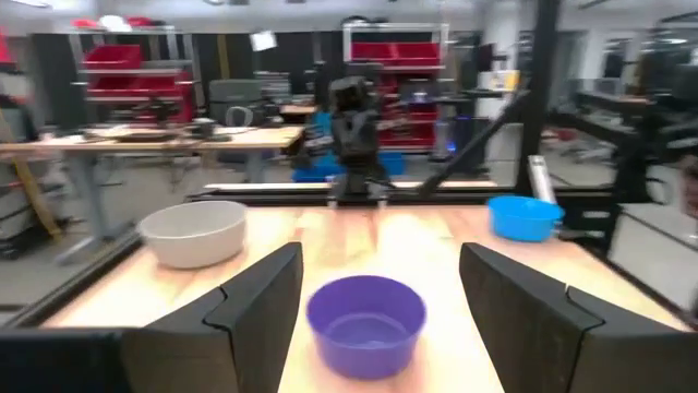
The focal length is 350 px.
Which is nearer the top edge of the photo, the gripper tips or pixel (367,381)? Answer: the gripper tips
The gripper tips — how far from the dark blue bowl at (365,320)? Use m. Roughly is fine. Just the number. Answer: 0.32
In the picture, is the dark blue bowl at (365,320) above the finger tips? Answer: no
